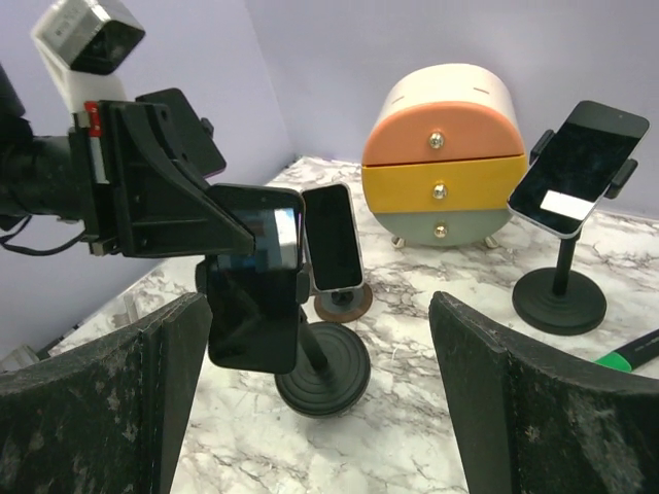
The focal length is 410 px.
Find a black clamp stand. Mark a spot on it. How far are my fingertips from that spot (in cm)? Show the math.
Where the fingertips would meet: at (316, 303), depth ~ 14.9 cm
Black clamp stand: at (331, 376), depth ~ 46.0 cm
Forward = object depth - fingertip depth = 46.0 - 14.9 = 31.1 cm
Right of the fingertips ~ 0.4 cm
Down from the fingertips ~ 12.4 cm
Total distance = sqrt(forward**2 + right**2 + down**2) = sqrt(31.1**2 + 0.4**2 + 12.4**2) = 33.5 cm
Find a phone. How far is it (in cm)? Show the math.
Location: (570, 175)
Edge pixels: (547, 144), (608, 185)
Apparent span = sqrt((608 - 547)**2 + (185 - 144)**2) = 73 px
Actual span ~ 7.0 cm
Depth = focal length * actual span / apparent span = 410 * 7.0 / 73 = 39.3 cm
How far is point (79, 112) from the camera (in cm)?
23.4
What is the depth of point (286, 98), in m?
0.995
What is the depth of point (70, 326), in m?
0.782
